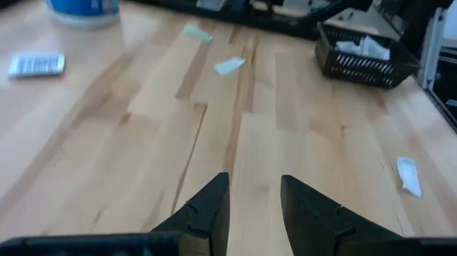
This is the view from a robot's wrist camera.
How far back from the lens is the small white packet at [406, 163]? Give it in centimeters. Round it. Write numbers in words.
thirty centimetres

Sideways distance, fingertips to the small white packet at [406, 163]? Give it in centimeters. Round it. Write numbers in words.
twenty centimetres right

